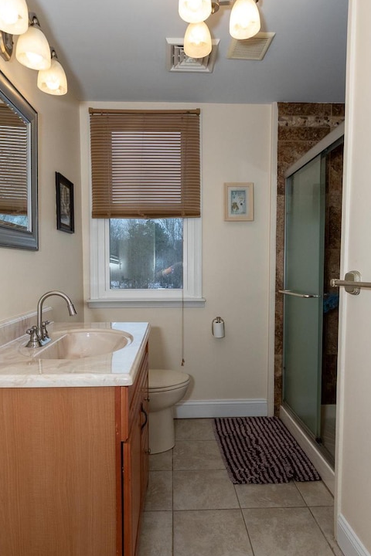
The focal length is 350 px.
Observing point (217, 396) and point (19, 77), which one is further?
point (217, 396)

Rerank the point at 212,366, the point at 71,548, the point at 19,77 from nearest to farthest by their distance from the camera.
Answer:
the point at 71,548 → the point at 19,77 → the point at 212,366

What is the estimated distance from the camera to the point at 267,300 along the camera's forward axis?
8.56 feet

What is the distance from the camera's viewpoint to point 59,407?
92 centimetres

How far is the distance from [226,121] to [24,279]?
180cm

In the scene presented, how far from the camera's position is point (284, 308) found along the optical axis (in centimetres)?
256

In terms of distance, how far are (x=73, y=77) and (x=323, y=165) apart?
61.8 inches

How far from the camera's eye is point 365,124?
1263mm

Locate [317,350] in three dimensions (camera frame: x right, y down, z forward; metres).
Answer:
(0.77, 0.43, 2.07)

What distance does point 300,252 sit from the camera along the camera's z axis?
231 cm

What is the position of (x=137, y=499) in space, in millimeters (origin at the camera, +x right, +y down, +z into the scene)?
(-169, 791, 1246)

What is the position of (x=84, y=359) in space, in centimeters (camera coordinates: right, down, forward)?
(-30, 25, 106)

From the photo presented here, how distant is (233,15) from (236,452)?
2167mm

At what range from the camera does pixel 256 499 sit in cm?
170

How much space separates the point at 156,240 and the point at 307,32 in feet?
4.83

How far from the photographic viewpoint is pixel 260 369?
8.60 ft

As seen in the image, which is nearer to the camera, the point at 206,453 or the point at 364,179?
the point at 364,179

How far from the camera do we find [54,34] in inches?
70.0

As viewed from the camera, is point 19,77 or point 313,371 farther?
point 313,371

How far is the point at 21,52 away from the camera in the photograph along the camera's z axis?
1.28 meters

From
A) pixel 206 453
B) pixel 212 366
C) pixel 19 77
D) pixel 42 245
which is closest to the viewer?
pixel 19 77

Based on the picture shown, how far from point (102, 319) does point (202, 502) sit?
1.37 m

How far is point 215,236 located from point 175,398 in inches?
45.5
